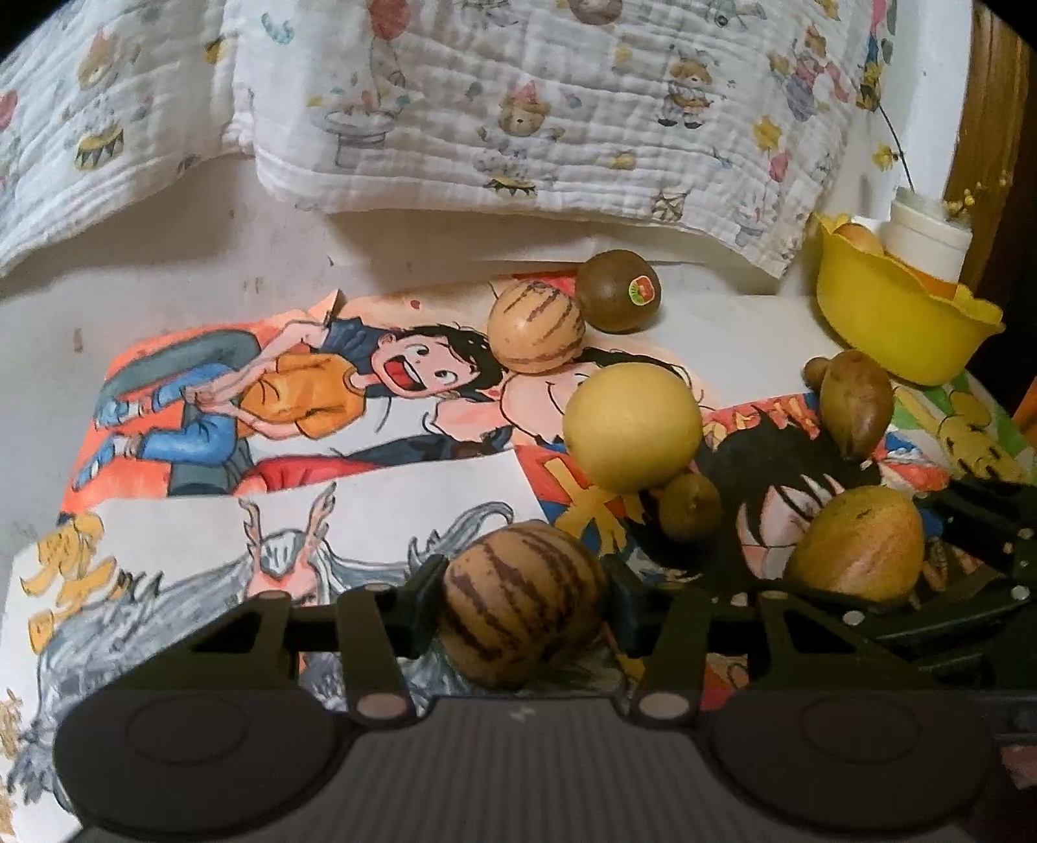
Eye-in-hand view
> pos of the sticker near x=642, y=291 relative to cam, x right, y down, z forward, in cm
(7.8, -10.3, 29.6)
